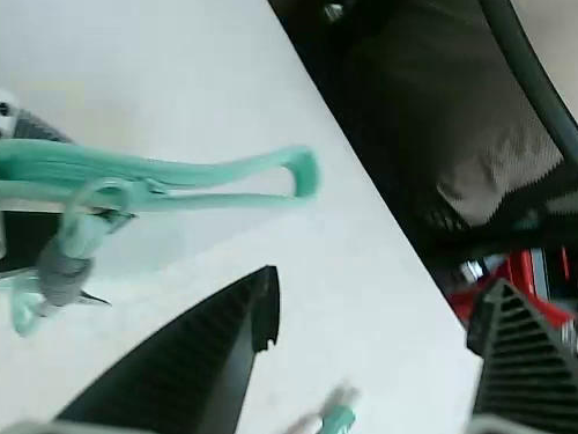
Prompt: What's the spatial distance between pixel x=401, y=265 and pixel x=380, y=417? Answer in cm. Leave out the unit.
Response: 15.1

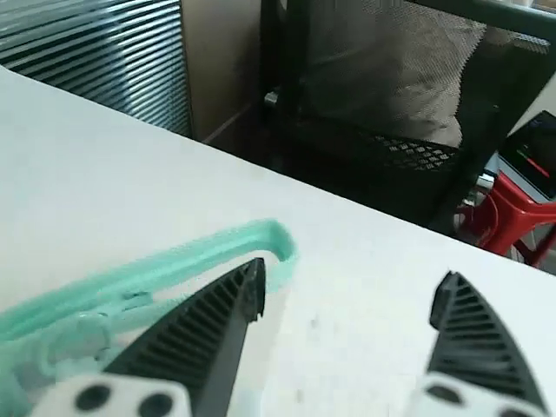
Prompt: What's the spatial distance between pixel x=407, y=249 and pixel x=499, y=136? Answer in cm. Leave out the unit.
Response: 33.0

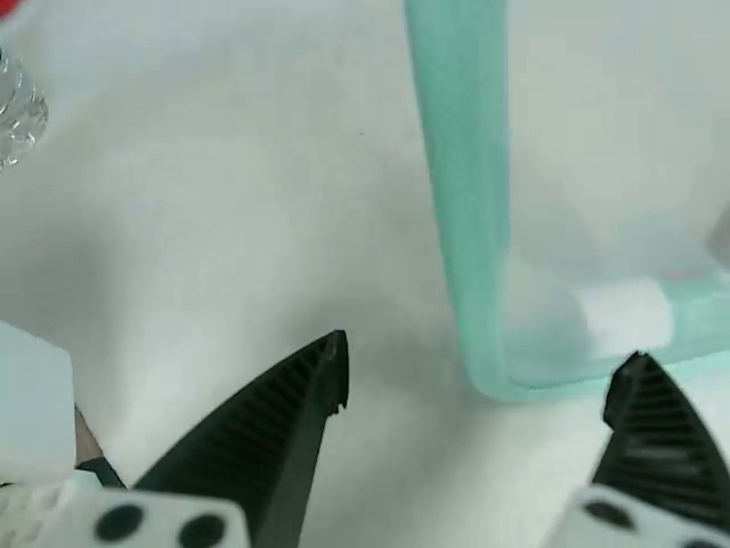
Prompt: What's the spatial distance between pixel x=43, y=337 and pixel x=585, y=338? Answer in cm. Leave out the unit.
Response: 20.2

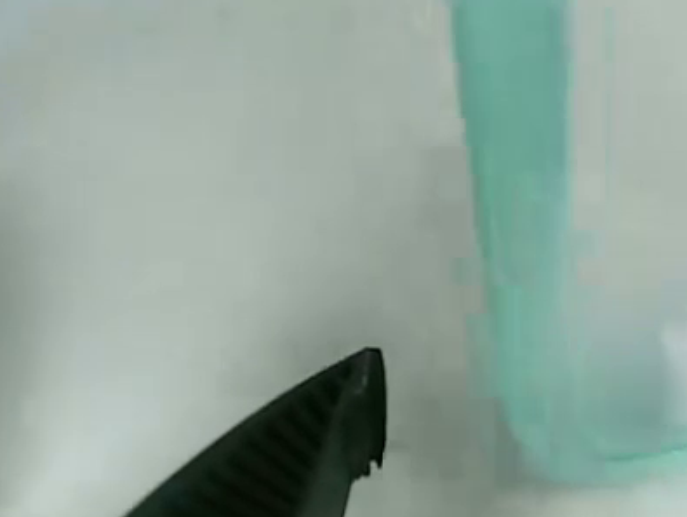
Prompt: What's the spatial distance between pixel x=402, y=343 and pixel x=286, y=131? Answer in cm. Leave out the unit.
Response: 7.8

